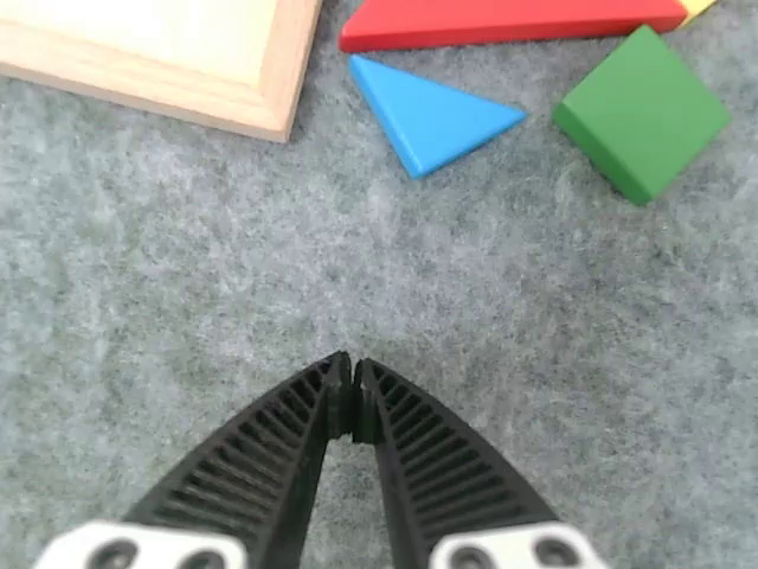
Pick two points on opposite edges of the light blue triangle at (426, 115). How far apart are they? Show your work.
Physical size ≈ 2.4 cm
Opposite edges: (407, 172), (438, 83)
Size in pixels = √((438 - 407)² + (172 - 83)²) = 94 px
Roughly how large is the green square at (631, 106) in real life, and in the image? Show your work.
Physical size ≈ 3.6 cm
Opposite edges: (595, 67), (686, 165)
Size in pixels = √((686 - 595)² + (165 - 67)²) = 134 px
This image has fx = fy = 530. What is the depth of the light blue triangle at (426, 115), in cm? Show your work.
Depth = focal length × physical size / size in pixels = 530 × 2.4 / 94 = 13.5 cm
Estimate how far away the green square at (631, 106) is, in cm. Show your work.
Depth = focal length × physical size / size in pixels = 530 × 3.6 / 134 = 14.2 cm
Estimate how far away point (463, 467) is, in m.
0.090
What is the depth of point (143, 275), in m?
0.133
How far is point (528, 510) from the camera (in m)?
0.082
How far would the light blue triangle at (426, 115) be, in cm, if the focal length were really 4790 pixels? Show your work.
Depth = focal length × physical size / size in pixels = 4790 × 2.4 / 94 = 122.3 cm
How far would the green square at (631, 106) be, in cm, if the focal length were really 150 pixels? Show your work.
Depth = focal length × physical size / size in pixels = 150 × 3.6 / 134 = 4.0 cm
